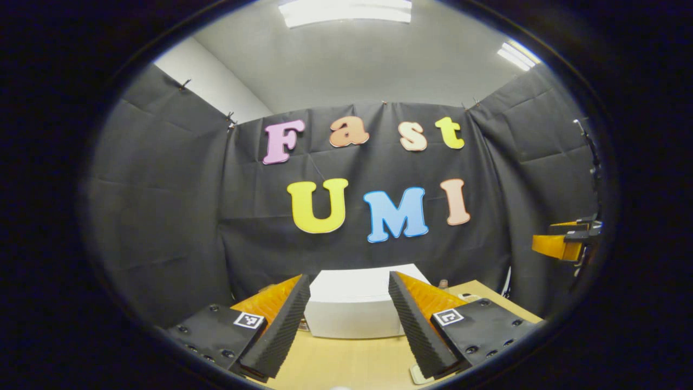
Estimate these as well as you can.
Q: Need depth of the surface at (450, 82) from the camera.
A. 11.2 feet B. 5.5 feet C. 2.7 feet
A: B.
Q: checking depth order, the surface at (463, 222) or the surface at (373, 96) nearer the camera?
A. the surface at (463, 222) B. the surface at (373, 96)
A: A.
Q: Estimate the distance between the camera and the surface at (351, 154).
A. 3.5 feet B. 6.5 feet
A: A.
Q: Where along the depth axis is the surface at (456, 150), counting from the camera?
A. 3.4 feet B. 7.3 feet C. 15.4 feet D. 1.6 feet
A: A.
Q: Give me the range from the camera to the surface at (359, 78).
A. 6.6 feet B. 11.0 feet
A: A.
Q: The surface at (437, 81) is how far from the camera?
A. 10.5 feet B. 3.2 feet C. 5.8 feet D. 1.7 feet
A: C.
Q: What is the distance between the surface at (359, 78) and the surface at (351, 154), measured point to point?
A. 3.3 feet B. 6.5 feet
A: B.
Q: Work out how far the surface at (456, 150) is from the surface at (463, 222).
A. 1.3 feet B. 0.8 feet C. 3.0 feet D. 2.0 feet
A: D.
